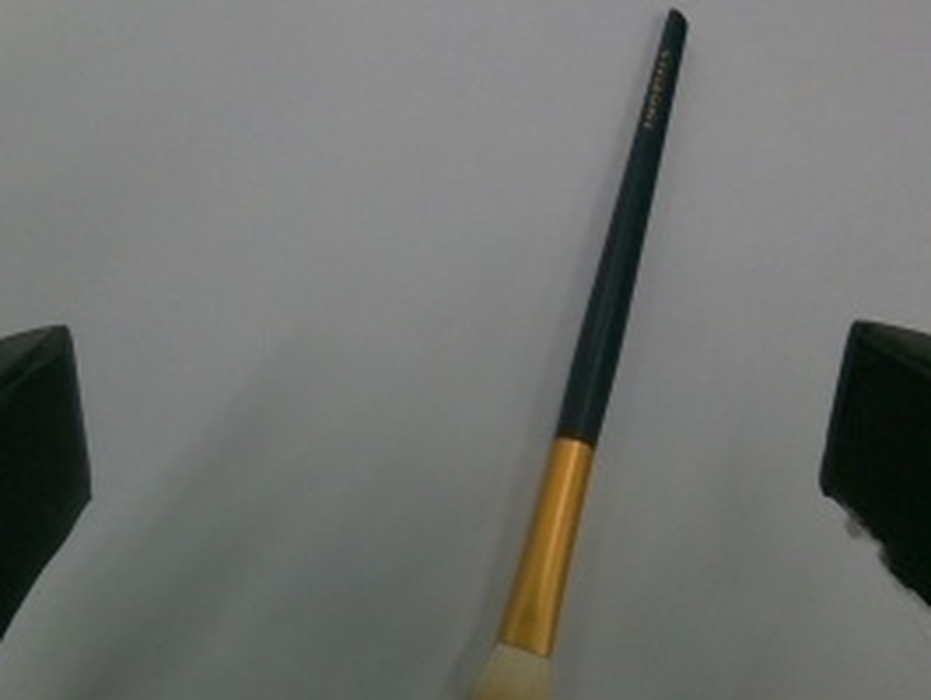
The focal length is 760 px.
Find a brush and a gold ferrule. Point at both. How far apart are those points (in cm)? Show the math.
Brush: pixel (523, 677), depth ≈ 12.0 cm
Gold ferrule: pixel (530, 624), depth ≈ 12.3 cm
Difference in the image plane ≈ 0.7 cm
Depth difference = 12.3 − 12.0 = 0.3 cm
Distance = √(difference in the image plane² + depth difference²) = √(0.7² + 0.3²) = 0.8 cm
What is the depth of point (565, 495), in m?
0.131
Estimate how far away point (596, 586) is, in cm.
13.2
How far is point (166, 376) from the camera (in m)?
0.140
